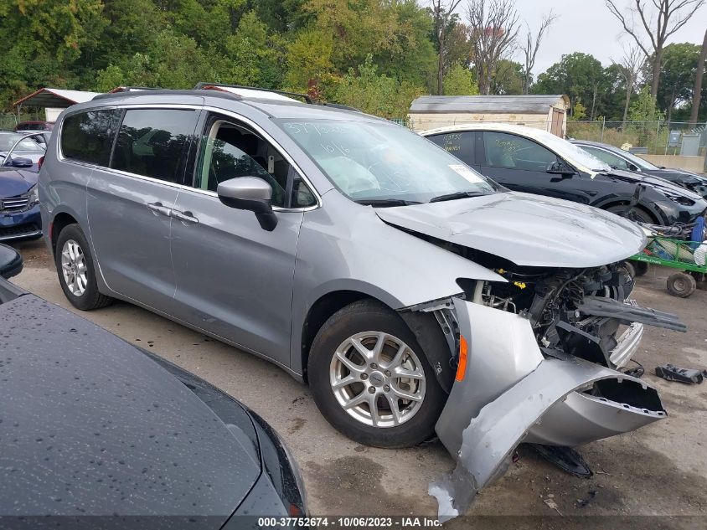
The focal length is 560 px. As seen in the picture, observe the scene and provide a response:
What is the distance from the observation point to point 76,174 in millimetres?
4592

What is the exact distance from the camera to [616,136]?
26.3m

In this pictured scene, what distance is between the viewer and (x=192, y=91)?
3.98 metres

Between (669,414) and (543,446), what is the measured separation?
44.0 inches

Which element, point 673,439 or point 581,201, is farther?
point 581,201

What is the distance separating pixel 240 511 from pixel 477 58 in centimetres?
4466

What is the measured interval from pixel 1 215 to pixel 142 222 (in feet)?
13.3

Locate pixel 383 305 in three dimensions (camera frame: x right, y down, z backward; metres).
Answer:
(0.15, 0.20, -2.83)

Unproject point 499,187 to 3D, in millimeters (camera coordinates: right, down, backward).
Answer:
(1108, -584, -4234)

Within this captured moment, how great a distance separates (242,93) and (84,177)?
4.78 ft

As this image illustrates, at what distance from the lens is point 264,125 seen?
3.39m

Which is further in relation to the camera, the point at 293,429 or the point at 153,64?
the point at 153,64

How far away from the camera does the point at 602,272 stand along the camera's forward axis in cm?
322

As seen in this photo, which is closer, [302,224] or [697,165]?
[302,224]

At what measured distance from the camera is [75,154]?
15.5ft

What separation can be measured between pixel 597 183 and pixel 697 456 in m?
4.58

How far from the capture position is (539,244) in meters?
2.69

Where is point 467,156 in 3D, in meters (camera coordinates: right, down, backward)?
(1.53, -1.46, -7.48)

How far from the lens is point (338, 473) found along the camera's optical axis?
2.82m

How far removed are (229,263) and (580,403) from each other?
2.10 m

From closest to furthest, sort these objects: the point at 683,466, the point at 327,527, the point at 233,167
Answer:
the point at 327,527
the point at 683,466
the point at 233,167

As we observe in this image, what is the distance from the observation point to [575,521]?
2546mm

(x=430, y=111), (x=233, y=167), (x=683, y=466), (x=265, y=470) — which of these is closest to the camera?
(x=265, y=470)
